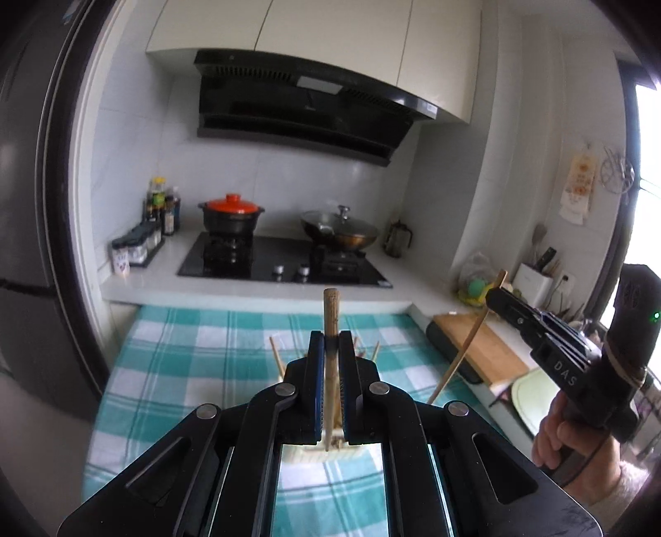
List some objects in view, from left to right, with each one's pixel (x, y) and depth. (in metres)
seasoning bottle: [121, 265], 0.585 m
seasoning bottle: [136, 241], 0.639 m
seasoning bottle: [150, 215], 0.835 m
seasoning bottle: [157, 230], 0.803 m
seasoning bottle: [158, 188], 0.871 m
seasoning bottle: [168, 223], 0.927 m
black pot with red lid: [231, 215], 0.798 m
black gas stove: [255, 258], 0.916 m
black range hood: [262, 96], 0.774 m
metal kettle: [399, 237], 1.263 m
clear plastic bag: [478, 266], 0.925 m
wooden cutting board: [495, 362], 0.573 m

